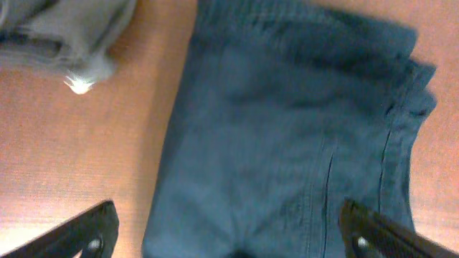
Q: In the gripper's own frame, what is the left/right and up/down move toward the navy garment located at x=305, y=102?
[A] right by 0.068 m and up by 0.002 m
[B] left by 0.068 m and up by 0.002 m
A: A
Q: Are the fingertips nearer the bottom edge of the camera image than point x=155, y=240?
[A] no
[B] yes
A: A
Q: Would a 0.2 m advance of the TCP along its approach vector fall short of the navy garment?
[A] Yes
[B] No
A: B
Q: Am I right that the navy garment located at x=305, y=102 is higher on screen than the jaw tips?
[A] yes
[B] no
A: A
